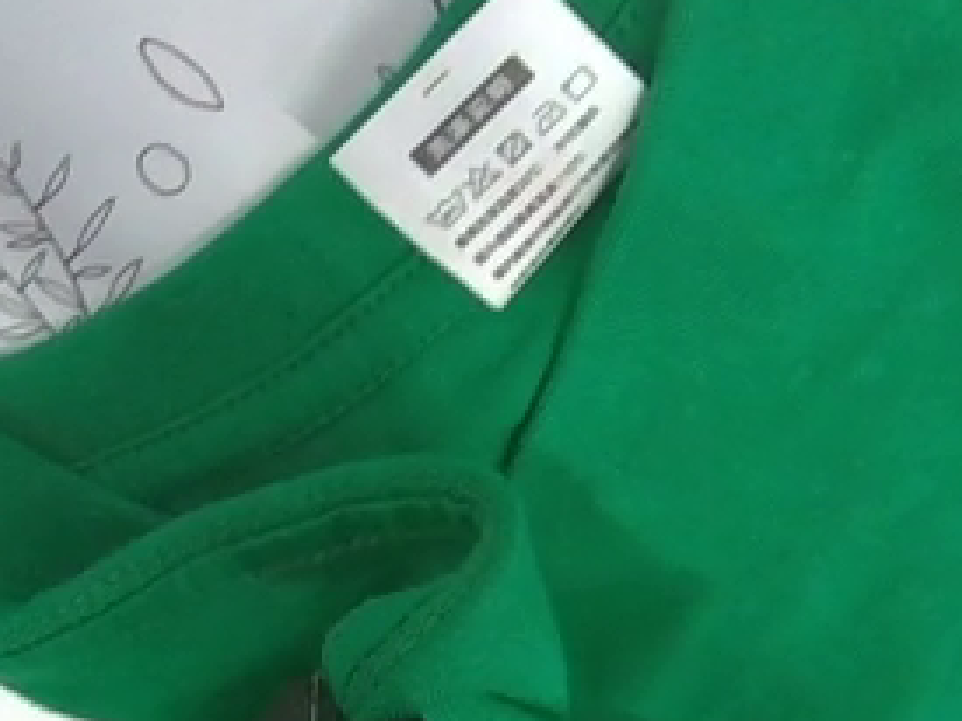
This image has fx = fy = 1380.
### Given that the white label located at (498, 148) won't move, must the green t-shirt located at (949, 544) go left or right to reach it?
Left.

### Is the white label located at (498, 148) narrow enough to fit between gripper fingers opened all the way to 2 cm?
No.

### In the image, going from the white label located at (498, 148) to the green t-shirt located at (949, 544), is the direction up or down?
Down.

